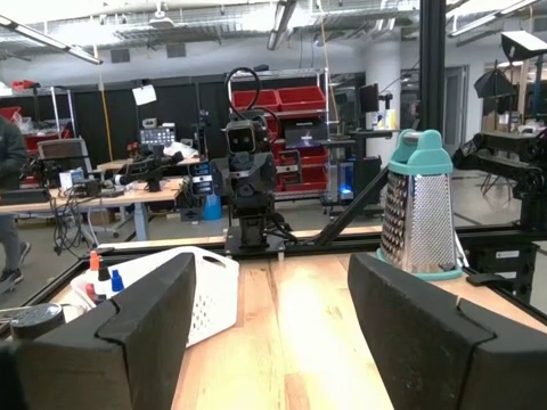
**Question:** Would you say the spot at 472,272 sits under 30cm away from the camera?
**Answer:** no

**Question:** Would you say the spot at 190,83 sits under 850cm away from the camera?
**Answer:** yes

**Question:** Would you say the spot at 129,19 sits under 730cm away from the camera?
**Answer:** yes

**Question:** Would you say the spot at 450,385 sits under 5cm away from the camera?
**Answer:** no

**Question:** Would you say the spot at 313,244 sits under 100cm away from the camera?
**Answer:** yes

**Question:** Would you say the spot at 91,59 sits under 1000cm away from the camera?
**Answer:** yes

